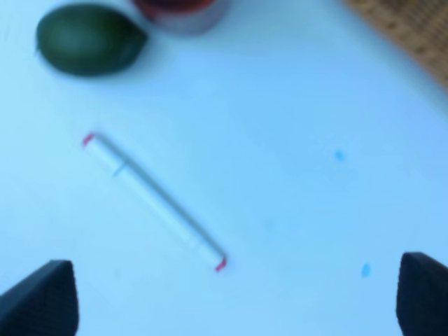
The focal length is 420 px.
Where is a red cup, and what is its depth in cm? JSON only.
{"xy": [178, 10], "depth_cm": 27.3}
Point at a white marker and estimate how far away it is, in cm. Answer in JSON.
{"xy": [155, 201], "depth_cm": 34.5}
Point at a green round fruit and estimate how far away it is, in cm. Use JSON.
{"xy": [92, 39], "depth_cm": 29.1}
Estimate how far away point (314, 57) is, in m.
0.342
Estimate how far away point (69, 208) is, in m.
0.343
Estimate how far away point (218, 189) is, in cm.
34.7
